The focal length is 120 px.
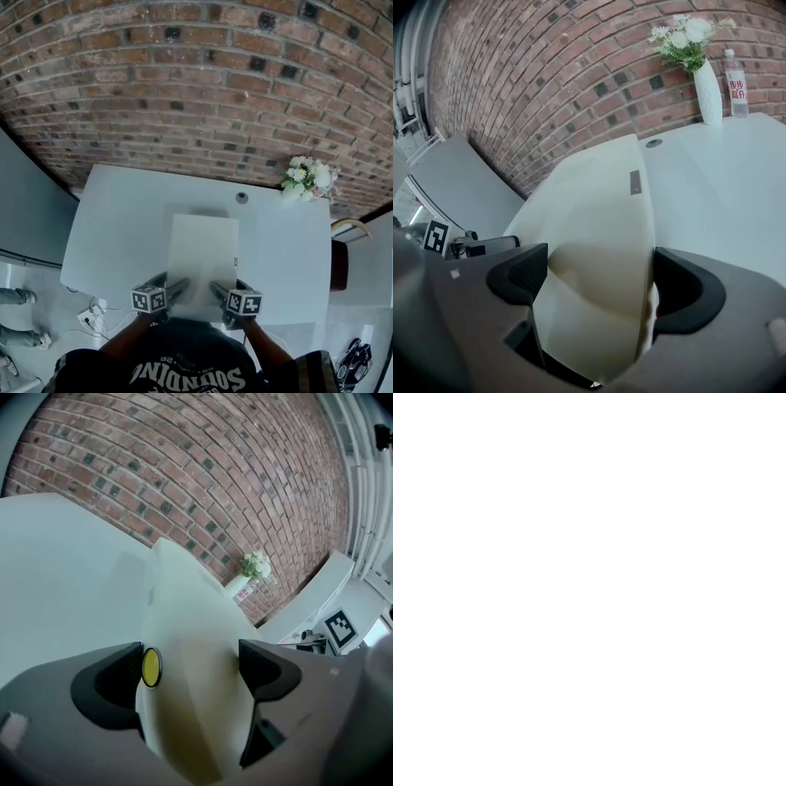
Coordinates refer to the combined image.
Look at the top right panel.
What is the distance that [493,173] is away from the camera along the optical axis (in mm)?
818

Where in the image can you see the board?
(602, 207)

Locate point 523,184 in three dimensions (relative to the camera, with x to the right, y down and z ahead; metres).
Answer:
(-0.585, -0.102, 0.958)

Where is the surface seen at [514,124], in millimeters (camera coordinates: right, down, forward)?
(-414, -387, 515)

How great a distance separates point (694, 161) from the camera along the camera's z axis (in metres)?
0.20

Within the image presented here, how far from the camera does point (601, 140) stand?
469 mm

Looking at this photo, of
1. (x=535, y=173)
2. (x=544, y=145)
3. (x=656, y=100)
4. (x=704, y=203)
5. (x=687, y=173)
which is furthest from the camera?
(x=535, y=173)

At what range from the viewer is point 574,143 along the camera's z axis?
1.711ft

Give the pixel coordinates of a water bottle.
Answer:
(735, 82)

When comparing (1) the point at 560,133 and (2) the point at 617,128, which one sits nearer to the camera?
(2) the point at 617,128

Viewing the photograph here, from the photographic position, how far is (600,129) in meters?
0.43

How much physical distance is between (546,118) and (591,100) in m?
0.23

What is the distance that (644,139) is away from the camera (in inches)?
15.20

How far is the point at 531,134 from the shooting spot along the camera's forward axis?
1.787 ft

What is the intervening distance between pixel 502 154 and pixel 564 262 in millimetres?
970

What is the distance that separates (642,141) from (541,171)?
63.5 cm

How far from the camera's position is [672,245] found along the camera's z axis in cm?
14.8

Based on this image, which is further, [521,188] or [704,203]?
[521,188]

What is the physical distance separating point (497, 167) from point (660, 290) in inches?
49.65
